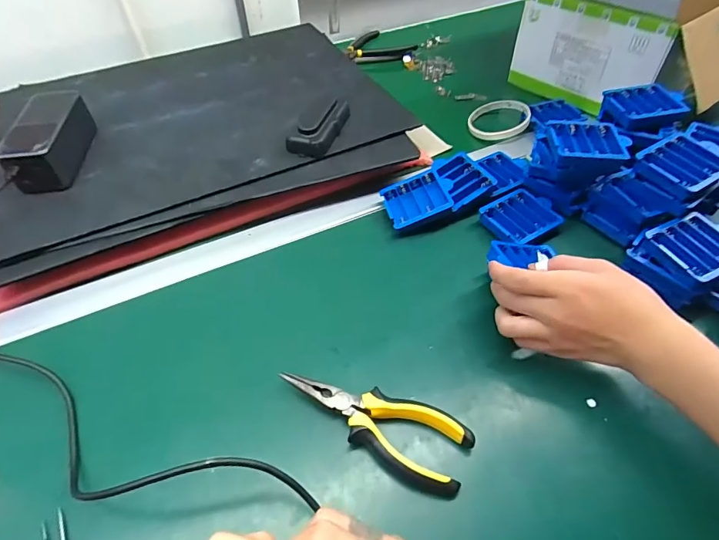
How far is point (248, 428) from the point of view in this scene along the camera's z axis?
358 millimetres

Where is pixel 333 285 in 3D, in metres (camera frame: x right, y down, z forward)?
(-0.027, 0.016, 0.450)

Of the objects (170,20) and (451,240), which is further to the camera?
(170,20)

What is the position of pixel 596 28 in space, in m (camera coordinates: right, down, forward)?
(0.299, -0.305, 0.543)

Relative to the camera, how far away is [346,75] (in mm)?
604

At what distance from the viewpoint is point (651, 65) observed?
1.721 ft

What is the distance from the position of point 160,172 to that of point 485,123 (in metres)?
0.521

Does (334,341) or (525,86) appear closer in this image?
(334,341)

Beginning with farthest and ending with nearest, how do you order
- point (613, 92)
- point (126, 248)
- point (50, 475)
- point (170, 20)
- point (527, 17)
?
1. point (170, 20)
2. point (527, 17)
3. point (613, 92)
4. point (126, 248)
5. point (50, 475)

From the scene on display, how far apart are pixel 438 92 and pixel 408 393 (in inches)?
19.73

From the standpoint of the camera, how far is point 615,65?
0.552m

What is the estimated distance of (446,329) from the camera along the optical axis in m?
0.404

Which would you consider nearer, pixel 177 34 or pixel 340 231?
pixel 340 231

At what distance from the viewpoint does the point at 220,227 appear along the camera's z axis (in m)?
0.479

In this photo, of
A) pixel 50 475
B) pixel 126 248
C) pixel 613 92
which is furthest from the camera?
pixel 613 92

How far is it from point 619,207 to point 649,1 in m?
0.241

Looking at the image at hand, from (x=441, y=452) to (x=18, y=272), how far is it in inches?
16.60

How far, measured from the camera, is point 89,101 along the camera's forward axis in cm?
57.0

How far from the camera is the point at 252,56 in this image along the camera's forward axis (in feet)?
2.134

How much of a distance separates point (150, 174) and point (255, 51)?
302 mm

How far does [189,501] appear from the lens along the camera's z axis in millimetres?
311

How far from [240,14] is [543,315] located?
3.159ft

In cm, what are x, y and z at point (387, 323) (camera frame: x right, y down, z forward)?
(2.7, 5.2, 41.4)
